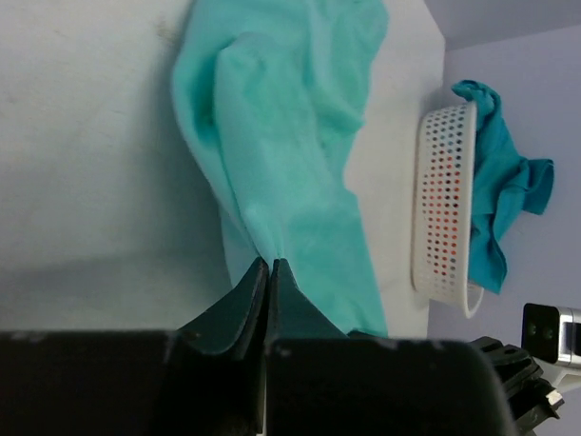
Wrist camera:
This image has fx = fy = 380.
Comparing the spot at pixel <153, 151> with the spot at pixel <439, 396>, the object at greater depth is the spot at pixel <153, 151>.
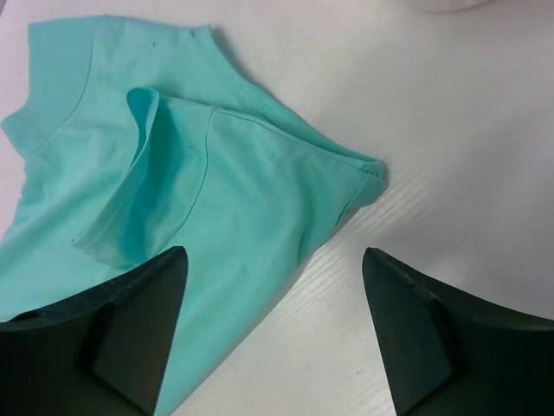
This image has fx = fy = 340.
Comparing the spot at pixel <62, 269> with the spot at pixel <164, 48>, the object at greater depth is the spot at pixel <62, 269>.
